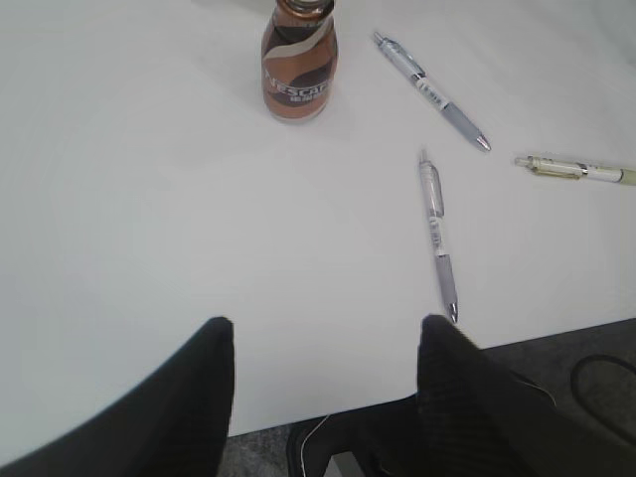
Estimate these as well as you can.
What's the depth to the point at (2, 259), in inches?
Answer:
The camera is 14.8 in from the point at (2, 259).
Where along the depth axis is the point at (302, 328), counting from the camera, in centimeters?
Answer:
The depth is 38.8 cm.
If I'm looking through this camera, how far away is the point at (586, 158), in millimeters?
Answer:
Around 448 mm.
